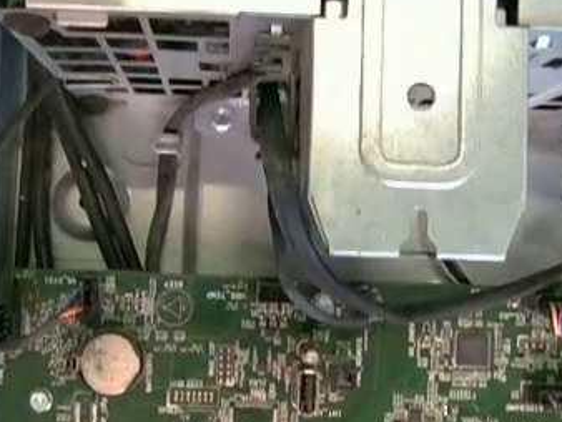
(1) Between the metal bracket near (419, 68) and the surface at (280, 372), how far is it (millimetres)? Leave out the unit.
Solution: 118
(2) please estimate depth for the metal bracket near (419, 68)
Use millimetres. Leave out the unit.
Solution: 149
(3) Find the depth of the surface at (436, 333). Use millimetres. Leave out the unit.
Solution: 229
